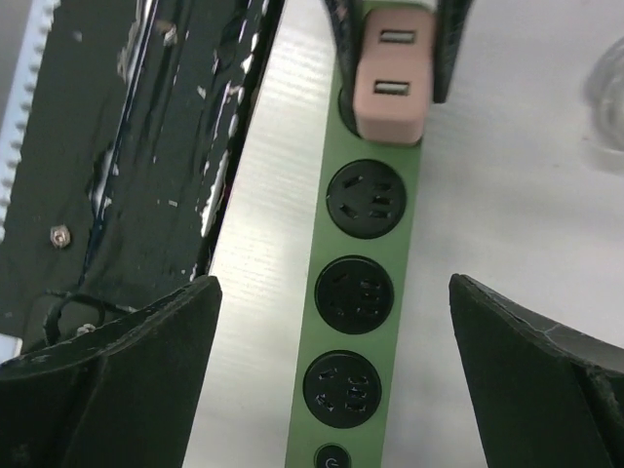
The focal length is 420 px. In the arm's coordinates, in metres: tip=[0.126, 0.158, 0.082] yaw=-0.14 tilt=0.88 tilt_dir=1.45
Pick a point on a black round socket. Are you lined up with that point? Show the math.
Black round socket: pixel (365, 189)
Where the gripper would land, going straight down: (336, 271)
Error right in the picture ≈ 0.013 m
Error up in the picture ≈ 0.038 m
Picture right, in the arm's axes = (cos(yaw), sin(yaw)) = (cos(-0.14), sin(-0.14)) = (0.990, -0.140)
Picture up, in the arm's axes = (-sin(yaw), cos(yaw)) = (0.140, 0.990)
Move = error right × picture right + error up × picture up = 0.013 × (0.990, -0.140) + 0.038 × (0.140, 0.990) = (0.018, 0.036) m
Target = tip + move = (0.126, 0.158) + (0.018, 0.036) = (0.144, 0.194) m
Length of the move = √(0.018² + 0.036²) = 0.040 m
Lined up (within 0.02 m)? 0.040 ≥ 0.02, so no
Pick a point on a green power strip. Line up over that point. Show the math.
Green power strip: pixel (342, 390)
Where the gripper would land, going straight down: (336, 271)
Error right in the picture ≈ 0.003 m
Error up in the picture ≈ -0.055 m
Picture right, in the arm's axes = (cos(yaw), sin(yaw)) = (cos(-0.14), sin(-0.14)) = (0.990, -0.140)
Picture up, in the arm's axes = (-sin(yaw), cos(yaw)) = (0.140, 0.990)
Move = error right × picture right + error up × picture up = 0.003 × (0.990, -0.140) + (-0.055) × (0.140, 0.990) = (-0.005, -0.055) m
Target = tip + move = (0.126, 0.158) + (-0.005, -0.055) = (0.121, 0.103) m
Length of the move = √((-0.005)² + (-0.055)²) = 0.055 m
Lined up before moving (within 0.02 m)? 0.055 ≥ 0.02, so no
